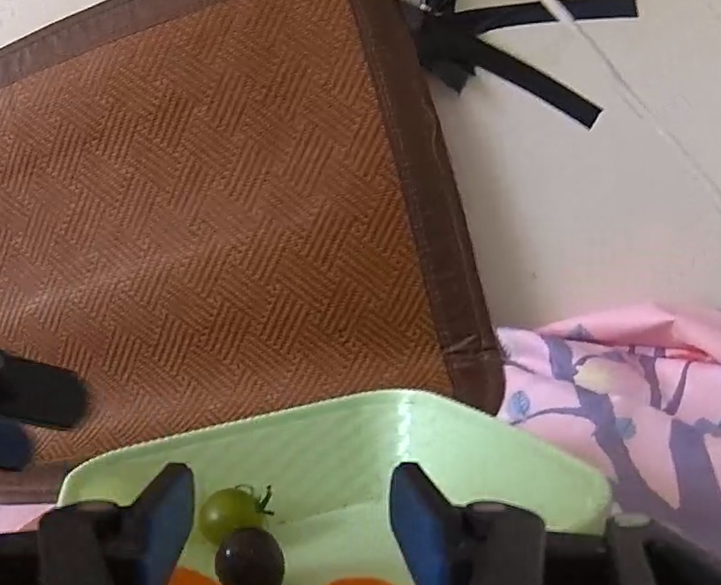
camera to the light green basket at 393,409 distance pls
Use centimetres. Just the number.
31.7
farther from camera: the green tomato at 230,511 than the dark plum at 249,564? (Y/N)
Y.
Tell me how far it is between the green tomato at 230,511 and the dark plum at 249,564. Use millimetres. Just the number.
43
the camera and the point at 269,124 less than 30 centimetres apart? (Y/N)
N.
